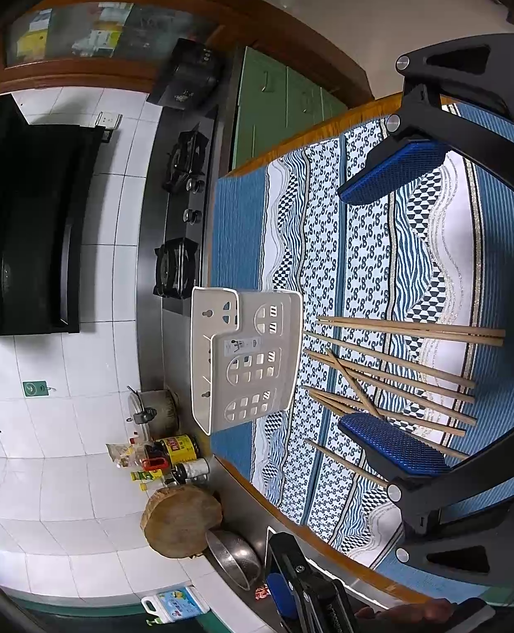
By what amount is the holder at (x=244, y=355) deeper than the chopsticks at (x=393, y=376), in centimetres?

6.6 centimetres.

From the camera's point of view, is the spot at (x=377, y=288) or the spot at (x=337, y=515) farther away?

The spot at (x=337, y=515).

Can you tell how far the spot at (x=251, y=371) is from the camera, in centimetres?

32.5 centimetres.

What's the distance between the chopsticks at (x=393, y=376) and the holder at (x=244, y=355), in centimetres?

17.9 centimetres.

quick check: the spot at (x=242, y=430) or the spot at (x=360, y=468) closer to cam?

The spot at (x=360, y=468).

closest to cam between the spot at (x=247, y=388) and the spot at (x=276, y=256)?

The spot at (x=247, y=388).

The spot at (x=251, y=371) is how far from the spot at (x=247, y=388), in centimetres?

2.5 centimetres.

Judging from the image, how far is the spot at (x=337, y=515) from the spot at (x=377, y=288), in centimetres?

35.8 centimetres.

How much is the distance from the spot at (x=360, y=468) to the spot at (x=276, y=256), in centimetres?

34.1 centimetres.

